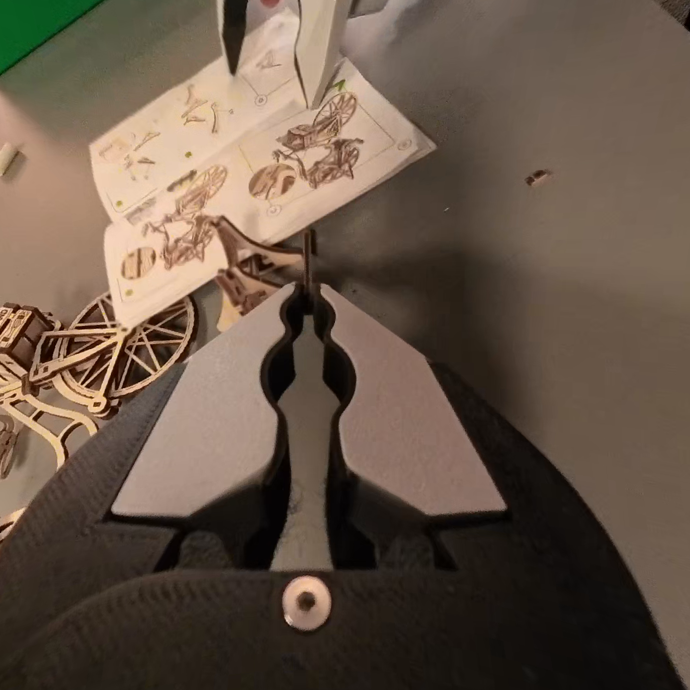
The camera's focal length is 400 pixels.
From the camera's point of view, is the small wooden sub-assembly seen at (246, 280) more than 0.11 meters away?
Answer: Yes
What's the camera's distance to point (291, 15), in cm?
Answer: 25.4 centimeters
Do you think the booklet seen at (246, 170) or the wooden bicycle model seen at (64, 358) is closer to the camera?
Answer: The wooden bicycle model
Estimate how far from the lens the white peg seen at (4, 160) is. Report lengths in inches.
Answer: 11.8 inches
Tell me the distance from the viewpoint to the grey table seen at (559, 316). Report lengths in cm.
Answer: 14.3 centimeters
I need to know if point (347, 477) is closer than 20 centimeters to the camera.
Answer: Yes
